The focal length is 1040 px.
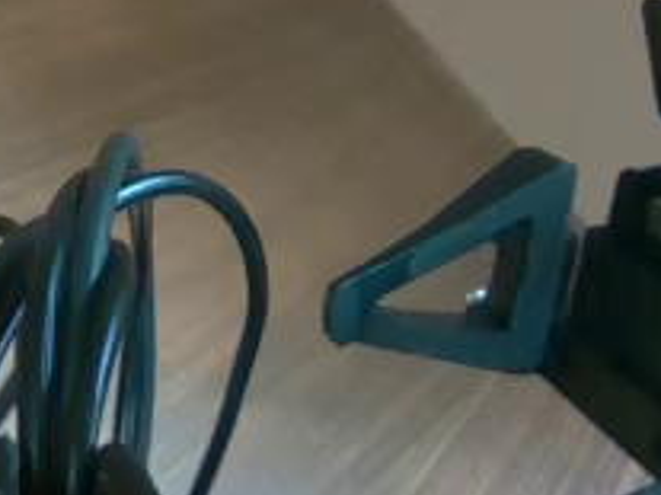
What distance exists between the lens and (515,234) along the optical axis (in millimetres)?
312

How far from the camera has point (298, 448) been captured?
58.7cm

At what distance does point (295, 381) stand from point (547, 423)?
0.704 ft

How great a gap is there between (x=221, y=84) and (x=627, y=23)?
1.159 ft

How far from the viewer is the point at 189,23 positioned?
2.373ft

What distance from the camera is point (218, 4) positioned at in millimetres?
762

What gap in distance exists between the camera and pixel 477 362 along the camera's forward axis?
0.318m

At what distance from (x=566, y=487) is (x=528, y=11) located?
1.276 ft

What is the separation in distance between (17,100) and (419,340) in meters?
0.350

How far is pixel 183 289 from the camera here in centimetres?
58.9

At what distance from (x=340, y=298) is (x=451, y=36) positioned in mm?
690

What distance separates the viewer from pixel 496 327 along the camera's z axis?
1.044 ft

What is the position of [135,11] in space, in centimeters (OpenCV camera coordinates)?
(-13.1, -16.1, 69.1)

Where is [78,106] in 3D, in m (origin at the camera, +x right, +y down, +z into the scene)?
(-0.150, -0.083, 0.606)

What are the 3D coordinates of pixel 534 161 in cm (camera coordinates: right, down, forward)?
(5.4, -2.5, 31.0)

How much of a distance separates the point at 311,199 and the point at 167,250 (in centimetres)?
14.4

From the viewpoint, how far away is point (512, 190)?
303 millimetres

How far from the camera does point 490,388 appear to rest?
734 millimetres
